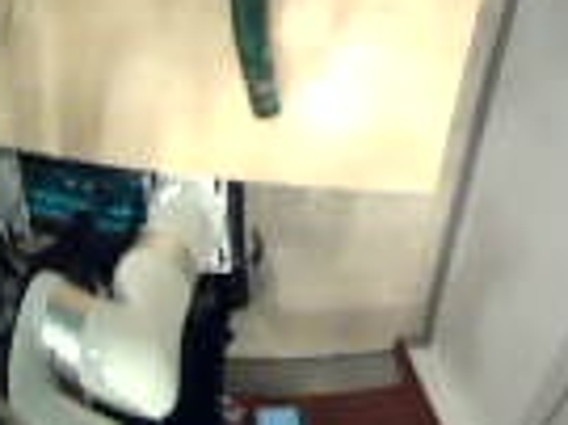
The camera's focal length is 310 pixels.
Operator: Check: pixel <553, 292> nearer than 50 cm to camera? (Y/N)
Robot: N
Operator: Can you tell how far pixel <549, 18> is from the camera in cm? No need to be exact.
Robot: approximately 60 cm
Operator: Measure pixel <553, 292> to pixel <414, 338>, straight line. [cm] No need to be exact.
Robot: approximately 108 cm
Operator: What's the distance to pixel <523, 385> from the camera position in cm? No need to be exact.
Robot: approximately 76 cm
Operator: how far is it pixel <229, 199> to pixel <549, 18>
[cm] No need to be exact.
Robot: approximately 100 cm
